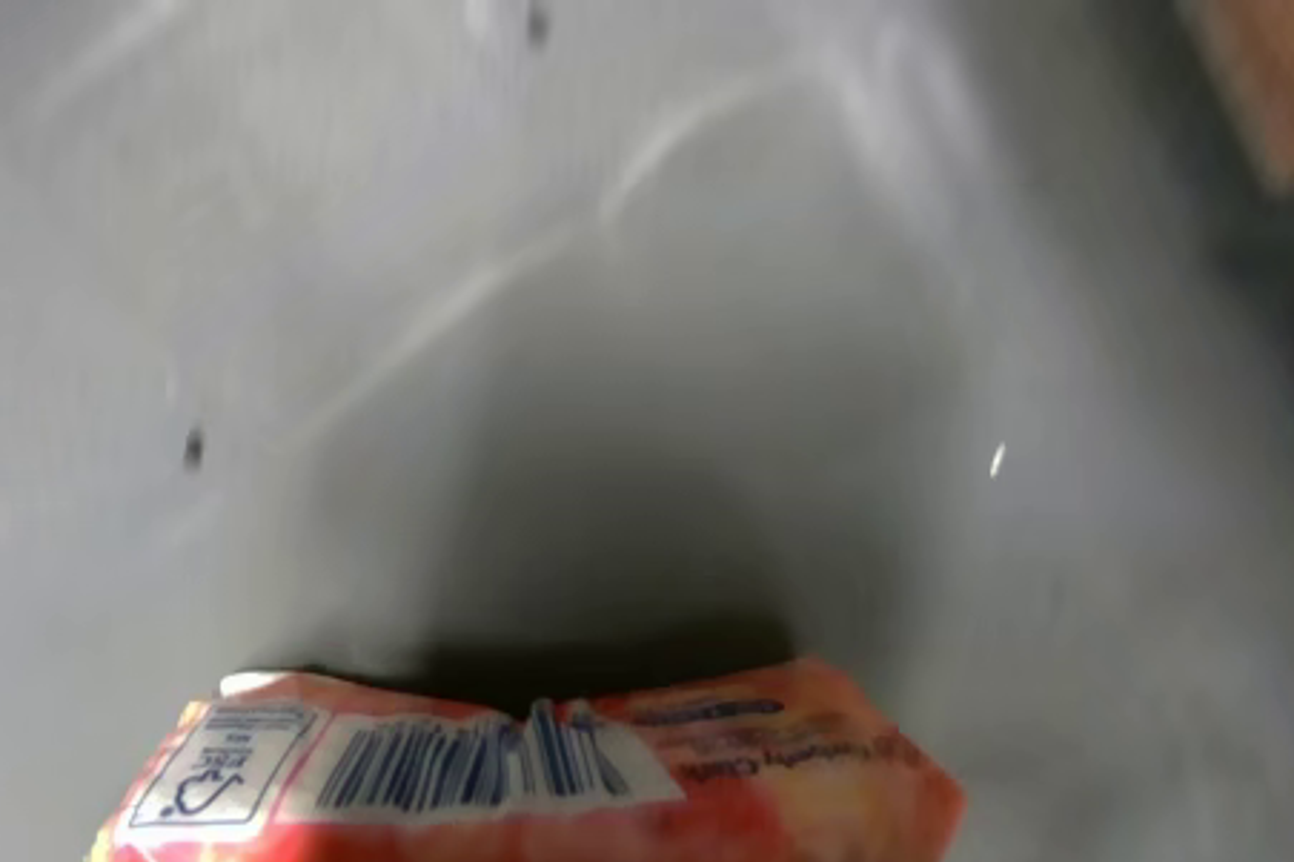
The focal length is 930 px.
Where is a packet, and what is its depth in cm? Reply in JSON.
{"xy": [390, 860], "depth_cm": 6.1}
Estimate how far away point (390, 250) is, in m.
0.088
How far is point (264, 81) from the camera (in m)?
0.084
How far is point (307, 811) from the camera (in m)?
0.064
